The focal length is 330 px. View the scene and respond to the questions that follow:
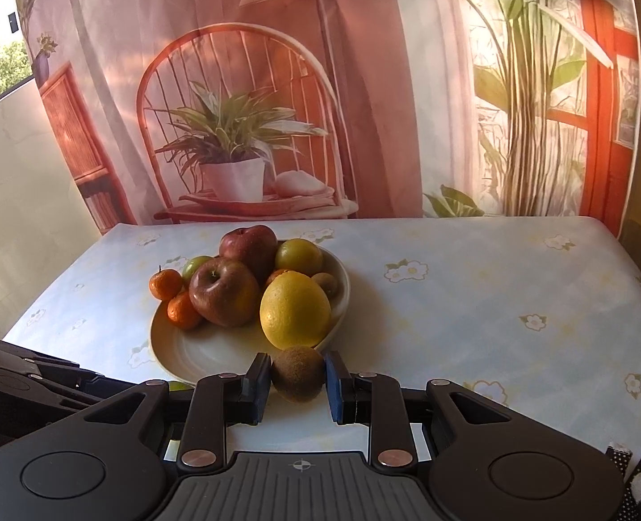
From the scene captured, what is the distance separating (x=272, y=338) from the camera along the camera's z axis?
0.250 metres

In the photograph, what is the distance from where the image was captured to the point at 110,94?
0.531m

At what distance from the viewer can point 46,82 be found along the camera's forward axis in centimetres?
52.2

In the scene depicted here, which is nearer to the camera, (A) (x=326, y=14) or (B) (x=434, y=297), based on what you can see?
(B) (x=434, y=297)

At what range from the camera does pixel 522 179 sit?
455 mm

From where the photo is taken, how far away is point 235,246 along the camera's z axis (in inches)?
12.65

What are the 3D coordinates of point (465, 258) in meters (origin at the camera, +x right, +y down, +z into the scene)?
(0.156, -0.004, 0.337)

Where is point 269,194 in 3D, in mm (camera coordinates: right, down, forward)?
(-91, -120, 590)

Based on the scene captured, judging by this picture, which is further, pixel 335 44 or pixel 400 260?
pixel 335 44

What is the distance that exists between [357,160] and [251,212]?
227 mm

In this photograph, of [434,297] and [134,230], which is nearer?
[434,297]

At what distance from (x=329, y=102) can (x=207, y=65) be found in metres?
0.218

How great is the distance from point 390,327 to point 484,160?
344 mm

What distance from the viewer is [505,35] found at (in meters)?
0.332

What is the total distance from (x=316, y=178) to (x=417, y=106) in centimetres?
20.6

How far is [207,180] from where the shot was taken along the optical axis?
2.028 ft

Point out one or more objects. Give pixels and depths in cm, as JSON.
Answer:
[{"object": "brown kiwi", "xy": [298, 372], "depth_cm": 12.2}]

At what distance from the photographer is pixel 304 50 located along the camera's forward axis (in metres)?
0.422
